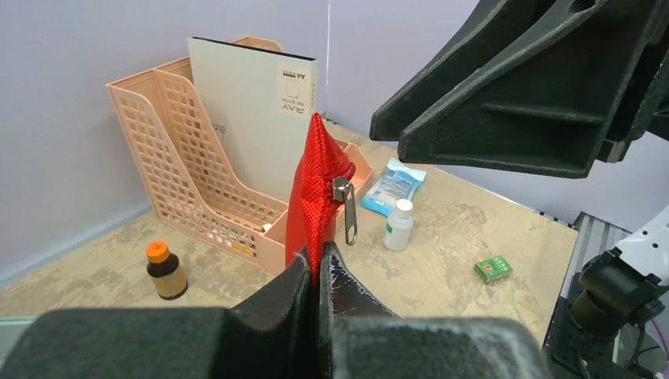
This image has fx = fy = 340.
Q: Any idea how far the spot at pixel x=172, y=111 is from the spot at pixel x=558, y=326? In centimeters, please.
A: Roughly 72.2 cm
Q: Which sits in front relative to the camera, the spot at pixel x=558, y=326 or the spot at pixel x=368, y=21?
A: The spot at pixel x=558, y=326
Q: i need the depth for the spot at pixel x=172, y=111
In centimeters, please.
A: Roughly 57.9 cm
